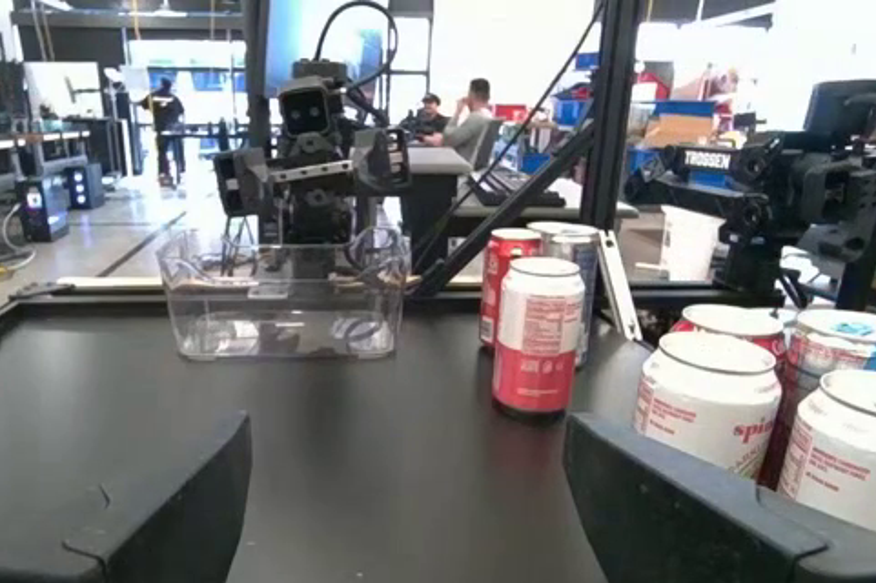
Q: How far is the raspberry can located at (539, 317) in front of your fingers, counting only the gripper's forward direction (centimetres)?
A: 34.3 cm
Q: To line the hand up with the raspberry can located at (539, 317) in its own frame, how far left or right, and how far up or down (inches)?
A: right by 4.9 in, down by 3.5 in
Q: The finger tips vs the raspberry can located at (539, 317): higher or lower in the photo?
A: lower
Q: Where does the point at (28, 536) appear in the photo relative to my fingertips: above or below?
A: below
